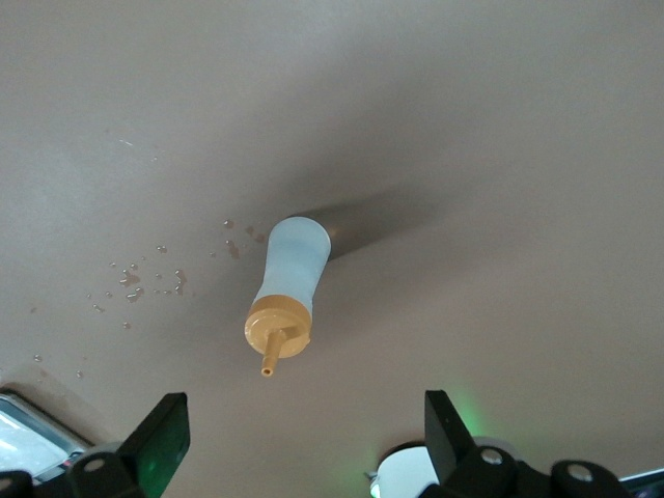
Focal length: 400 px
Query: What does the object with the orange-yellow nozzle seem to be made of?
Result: Plastic, by the look of it
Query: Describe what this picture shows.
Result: A pale squeeze bottle with an orange-yellow nozzle cap is on a plain greyish surface with scattered drops of liquid beside it, and black gripper parts show along the bottom edge.
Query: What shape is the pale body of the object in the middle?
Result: Roughly cylindrical
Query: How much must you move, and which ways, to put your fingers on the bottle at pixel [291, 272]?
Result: Left: 28 mm, up: 14 mm and forward: 218 mm
